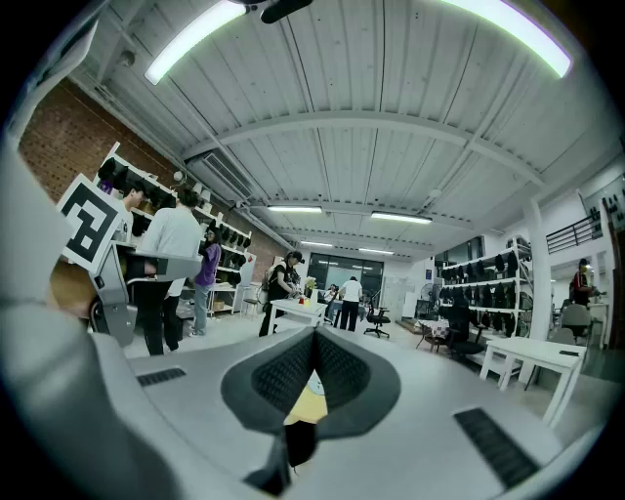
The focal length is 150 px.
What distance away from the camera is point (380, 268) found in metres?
5.19

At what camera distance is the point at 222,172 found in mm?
2246

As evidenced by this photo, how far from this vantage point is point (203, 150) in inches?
70.13

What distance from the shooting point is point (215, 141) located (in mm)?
1561

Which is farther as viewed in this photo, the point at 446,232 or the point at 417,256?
the point at 417,256

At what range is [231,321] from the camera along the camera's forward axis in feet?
8.73

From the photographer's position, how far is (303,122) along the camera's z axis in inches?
52.63

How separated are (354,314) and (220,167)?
4.00 m

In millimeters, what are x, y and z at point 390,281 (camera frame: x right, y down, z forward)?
(2921, 1071, 5359)

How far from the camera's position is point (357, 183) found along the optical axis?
8.150 ft

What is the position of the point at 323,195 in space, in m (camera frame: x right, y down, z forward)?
(0.185, -1.283, 3.101)

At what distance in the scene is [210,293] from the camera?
2465 millimetres

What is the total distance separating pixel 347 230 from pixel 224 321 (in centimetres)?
426.0

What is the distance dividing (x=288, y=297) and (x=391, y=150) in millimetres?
2624

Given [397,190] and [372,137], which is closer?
[372,137]

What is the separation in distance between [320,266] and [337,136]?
14.405 feet

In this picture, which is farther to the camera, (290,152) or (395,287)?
(395,287)

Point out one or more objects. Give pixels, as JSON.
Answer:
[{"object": "table", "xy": [302, 409]}]
